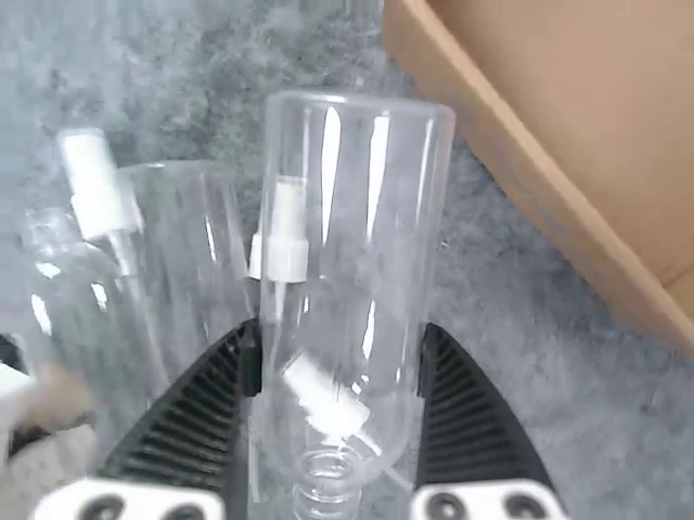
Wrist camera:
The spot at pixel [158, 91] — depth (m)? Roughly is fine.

0.22 m.

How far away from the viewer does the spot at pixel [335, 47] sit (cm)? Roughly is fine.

21 cm.

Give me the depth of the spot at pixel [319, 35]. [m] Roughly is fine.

0.21 m.

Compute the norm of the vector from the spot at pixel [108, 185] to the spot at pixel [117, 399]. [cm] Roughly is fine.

9 cm.

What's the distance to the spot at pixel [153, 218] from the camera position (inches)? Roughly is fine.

9 in.

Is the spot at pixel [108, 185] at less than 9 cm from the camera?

No.

